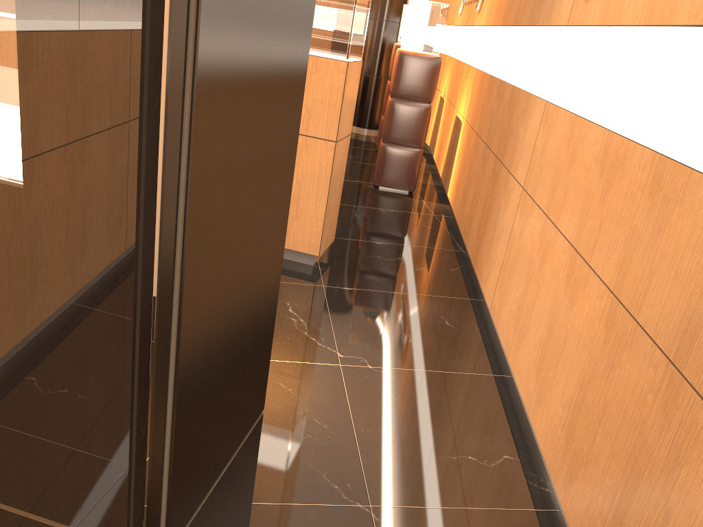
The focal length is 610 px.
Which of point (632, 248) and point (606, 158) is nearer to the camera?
point (632, 248)

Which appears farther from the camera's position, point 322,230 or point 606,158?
point 322,230

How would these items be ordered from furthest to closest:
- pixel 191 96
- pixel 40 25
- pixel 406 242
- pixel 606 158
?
pixel 406 242
pixel 606 158
pixel 191 96
pixel 40 25

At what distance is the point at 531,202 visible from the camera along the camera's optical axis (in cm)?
344

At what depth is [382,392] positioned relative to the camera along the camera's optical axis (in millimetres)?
3063

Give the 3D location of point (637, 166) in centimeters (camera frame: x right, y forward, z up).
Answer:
(103, 219, 35)

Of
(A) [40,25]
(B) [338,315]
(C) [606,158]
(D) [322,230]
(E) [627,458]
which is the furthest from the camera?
(D) [322,230]

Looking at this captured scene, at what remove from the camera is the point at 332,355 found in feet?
10.9

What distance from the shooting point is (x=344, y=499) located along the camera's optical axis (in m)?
2.34

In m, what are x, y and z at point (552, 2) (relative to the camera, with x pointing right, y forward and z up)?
(1.22, 3.68, 1.58)

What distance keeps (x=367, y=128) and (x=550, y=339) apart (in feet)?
25.1

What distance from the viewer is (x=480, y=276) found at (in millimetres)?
4394

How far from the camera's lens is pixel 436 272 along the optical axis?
4.73m

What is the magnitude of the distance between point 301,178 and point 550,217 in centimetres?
181

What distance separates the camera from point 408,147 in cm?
666

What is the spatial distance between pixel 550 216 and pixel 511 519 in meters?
1.46

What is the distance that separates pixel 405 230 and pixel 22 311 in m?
5.22

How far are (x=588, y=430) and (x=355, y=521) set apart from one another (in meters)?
0.92

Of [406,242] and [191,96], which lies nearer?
[191,96]

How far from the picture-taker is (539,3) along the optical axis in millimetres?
3995

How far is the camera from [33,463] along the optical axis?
48 centimetres

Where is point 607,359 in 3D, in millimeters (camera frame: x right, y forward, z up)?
(911, 2169, -344)

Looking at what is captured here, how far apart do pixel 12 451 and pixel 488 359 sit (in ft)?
10.9
